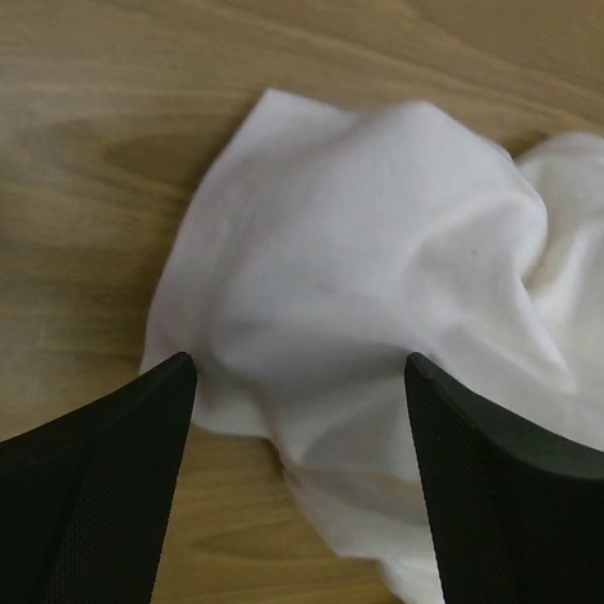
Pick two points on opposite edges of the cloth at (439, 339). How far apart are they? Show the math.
True span ≈ 17.2 cm
Endpoints: (305, 512), (598, 138)
Span in the image = √((598 − 305)² + (512 − 138)²) = 475 px
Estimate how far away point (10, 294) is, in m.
0.154
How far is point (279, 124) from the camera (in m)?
0.158
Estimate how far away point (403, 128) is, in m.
0.140
